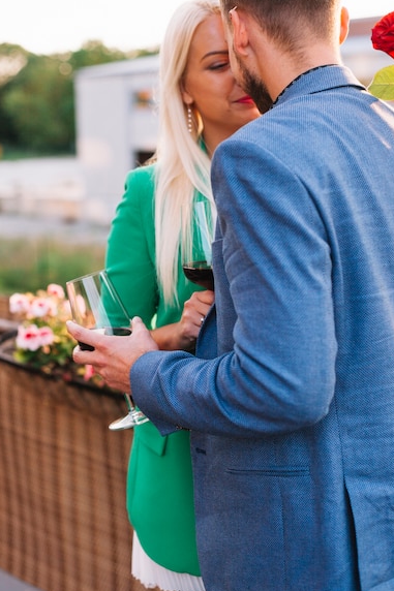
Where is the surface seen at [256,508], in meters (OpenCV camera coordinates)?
(0.08, 0.30, 1.09)

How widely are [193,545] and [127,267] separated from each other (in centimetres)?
55

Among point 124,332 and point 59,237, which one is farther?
point 59,237

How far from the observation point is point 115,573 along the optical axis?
2279 mm

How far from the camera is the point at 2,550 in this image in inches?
106

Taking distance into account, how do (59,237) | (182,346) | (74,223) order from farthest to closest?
(74,223), (59,237), (182,346)

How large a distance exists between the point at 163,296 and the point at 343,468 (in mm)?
618

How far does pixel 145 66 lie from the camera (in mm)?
26059

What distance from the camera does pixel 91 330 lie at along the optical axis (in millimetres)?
1265

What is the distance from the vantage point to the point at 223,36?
5.02 ft

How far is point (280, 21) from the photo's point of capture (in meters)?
1.05

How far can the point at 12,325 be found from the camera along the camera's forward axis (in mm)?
2557

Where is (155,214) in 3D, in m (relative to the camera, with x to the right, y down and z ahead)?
(-0.08, -0.16, 1.53)

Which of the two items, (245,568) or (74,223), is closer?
(245,568)

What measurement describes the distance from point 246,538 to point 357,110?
0.62m

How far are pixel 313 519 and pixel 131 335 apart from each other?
396 millimetres

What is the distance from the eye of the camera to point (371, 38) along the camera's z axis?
124 cm

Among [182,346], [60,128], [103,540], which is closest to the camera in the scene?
[182,346]

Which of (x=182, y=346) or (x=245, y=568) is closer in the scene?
(x=245, y=568)

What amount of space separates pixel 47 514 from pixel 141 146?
28818mm

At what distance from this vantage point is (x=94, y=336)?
1.24 meters

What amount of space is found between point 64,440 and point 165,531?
2.95ft

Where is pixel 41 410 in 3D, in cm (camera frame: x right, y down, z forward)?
(-47, 35, 237)
